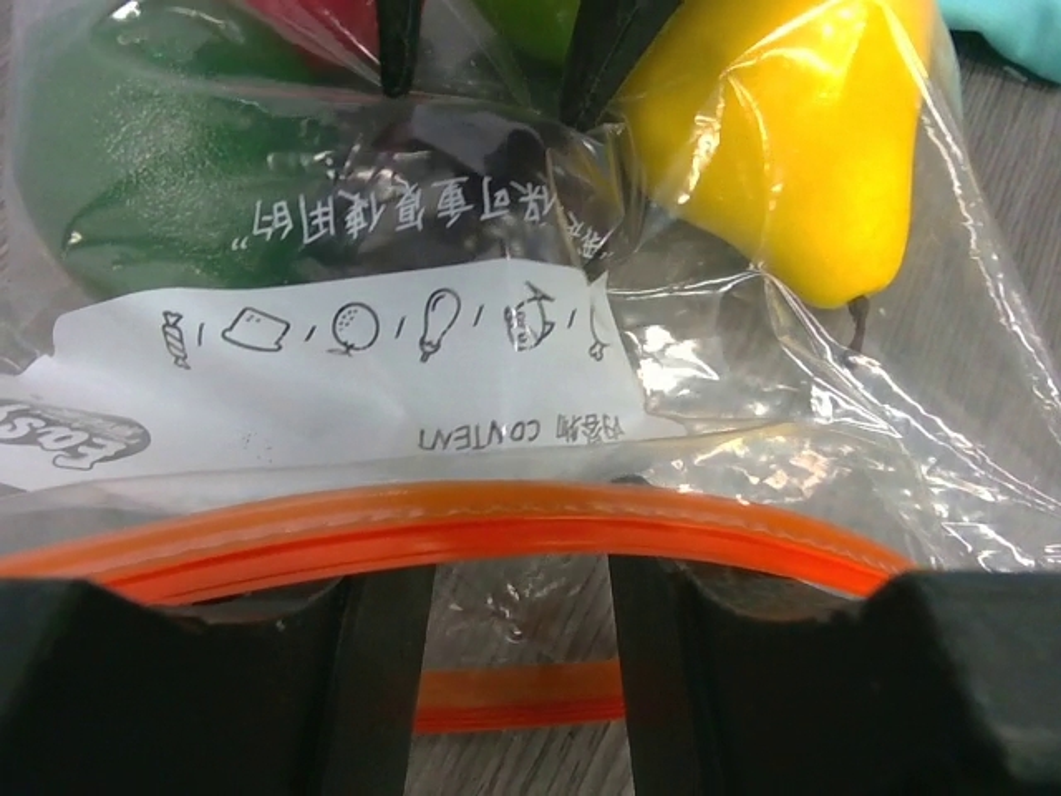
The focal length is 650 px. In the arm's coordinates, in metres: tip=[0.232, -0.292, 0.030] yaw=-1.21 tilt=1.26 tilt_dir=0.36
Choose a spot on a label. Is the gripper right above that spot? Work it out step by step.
Label: pixel (499, 355)
Going straight down, the gripper lands at: (521, 474)
Error right in the picture ≈ -0.005 m
Error up in the picture ≈ 0.010 m
Picture right, in the arm's axes = (cos(yaw), sin(yaw)) = (cos(-1.21), sin(-1.21)) = (0.353, -0.936)
Picture up, in the arm's axes = (-sin(yaw), cos(yaw)) = (0.936, 0.353)
Move = error right × picture right + error up × picture up = -0.005 × (0.353, -0.936) + 0.010 × (0.936, 0.353) = (0.008, 0.008) m
Goal = tip + move = (0.232, -0.292) + (0.008, 0.008) = (0.240, -0.284) m
Distance to move = √(0.008² + 0.008²) = 0.011 m
Lined up (within 0.02 m)? 0.011 < 0.02, so yes
